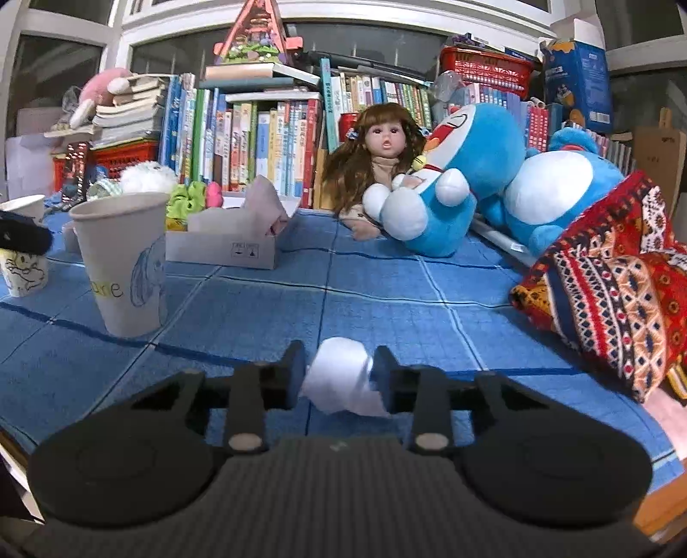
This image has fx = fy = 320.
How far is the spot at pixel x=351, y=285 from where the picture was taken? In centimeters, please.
30.1 cm from the camera.
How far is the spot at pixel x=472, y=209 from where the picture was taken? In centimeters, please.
37.0 cm from the camera.
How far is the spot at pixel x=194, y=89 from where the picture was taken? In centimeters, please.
55.3 cm from the camera.
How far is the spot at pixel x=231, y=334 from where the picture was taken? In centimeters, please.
20.8 cm from the camera.
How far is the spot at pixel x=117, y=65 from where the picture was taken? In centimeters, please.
69.0 cm from the camera.
